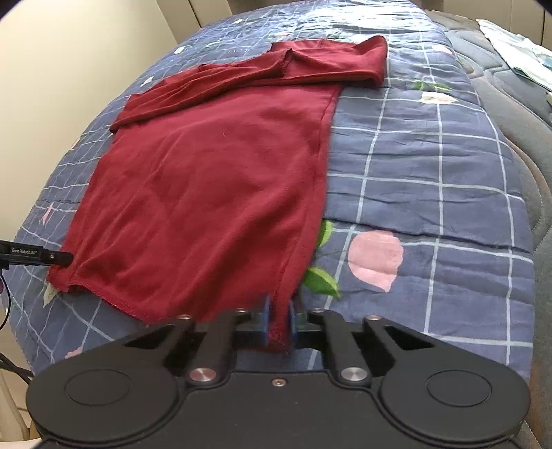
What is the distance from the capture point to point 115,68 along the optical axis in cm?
113.7

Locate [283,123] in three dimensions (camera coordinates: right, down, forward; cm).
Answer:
(0.4, -12.4, 26.0)

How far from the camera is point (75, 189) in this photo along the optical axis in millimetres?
382

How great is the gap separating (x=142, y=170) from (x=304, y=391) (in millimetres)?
345

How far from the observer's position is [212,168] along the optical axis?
255 mm

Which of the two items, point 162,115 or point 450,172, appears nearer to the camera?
point 450,172

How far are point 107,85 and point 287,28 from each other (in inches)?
51.22

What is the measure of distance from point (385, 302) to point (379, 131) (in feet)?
0.58

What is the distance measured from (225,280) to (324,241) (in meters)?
0.08

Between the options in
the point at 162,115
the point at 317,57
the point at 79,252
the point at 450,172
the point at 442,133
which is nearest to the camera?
the point at 450,172

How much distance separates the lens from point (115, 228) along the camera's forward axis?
25.8cm

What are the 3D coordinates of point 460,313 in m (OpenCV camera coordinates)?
(0.121, 0.050, 0.137)

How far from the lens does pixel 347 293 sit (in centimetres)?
16.9

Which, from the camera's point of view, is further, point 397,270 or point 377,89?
point 377,89

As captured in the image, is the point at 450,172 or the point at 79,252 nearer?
the point at 450,172

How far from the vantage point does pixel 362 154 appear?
22.6cm

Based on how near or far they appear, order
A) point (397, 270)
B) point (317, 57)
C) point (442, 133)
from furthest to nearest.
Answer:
point (317, 57)
point (442, 133)
point (397, 270)

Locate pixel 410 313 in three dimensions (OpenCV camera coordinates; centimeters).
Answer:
(8.6, 4.9, 15.0)

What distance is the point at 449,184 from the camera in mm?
186

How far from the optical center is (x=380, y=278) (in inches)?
6.66

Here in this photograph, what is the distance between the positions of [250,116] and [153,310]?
235mm

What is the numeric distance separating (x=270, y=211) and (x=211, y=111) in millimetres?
225

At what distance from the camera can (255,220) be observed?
20.3 cm
